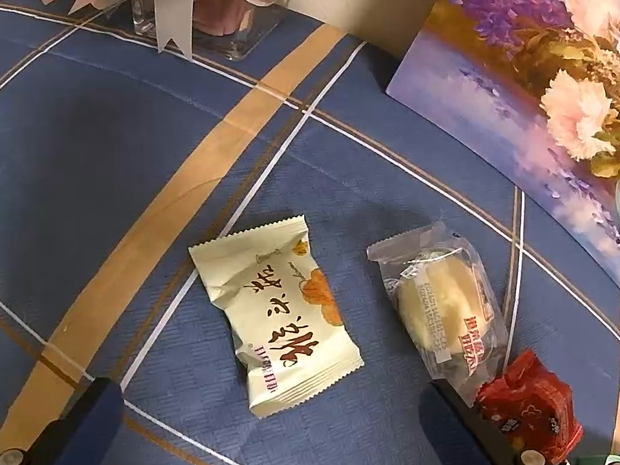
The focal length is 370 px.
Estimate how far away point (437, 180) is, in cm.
25.3
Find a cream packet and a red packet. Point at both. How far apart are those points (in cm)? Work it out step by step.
Cream packet: at (262, 276), depth ≈ 17.8 cm
Red packet: at (530, 406), depth ≈ 16.0 cm
Difference in the image plane ≈ 16.8 cm
Depth difference = 17.8 - 16.0 = 1.8 cm
Distance = √(difference in the image plane² + depth difference²) = √(16.8² + 1.8²) = 16.9 cm
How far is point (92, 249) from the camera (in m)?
0.182
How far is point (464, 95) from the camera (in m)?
0.247
